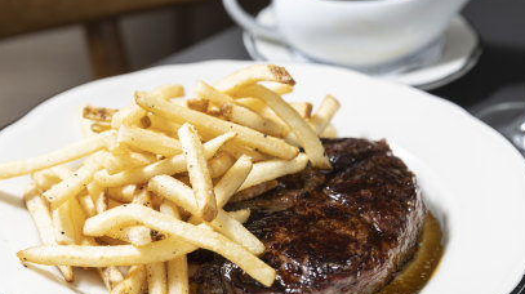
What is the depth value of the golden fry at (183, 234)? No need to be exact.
About 541 mm
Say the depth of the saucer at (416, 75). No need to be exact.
About 763 mm
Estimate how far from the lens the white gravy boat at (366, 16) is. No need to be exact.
About 757 mm
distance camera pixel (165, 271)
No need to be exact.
About 562 mm
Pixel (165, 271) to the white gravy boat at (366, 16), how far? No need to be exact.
About 265 mm
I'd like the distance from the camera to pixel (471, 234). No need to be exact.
About 587 mm
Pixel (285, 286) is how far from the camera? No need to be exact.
About 541 mm
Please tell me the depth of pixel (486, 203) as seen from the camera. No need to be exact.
About 605 mm
